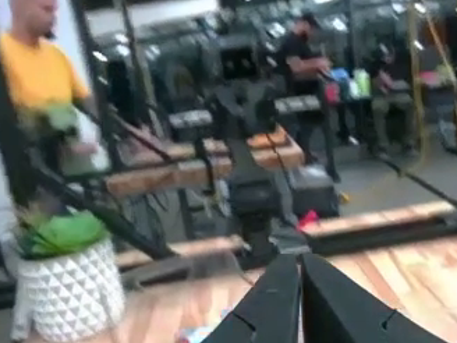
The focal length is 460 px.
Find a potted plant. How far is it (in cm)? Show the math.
Position in the image: (66, 272)
Opposite edges: (68, 216), (71, 341)
Apparent size = √((71 - 68)² + (341 - 216)²) = 125 px
Real size ≈ 17.4 cm
Distance = focal length · real size / apparent size = 460 · 17.4 / 125 = 64.0 cm
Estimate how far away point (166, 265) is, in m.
0.756
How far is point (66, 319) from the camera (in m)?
0.618
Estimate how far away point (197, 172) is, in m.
1.720
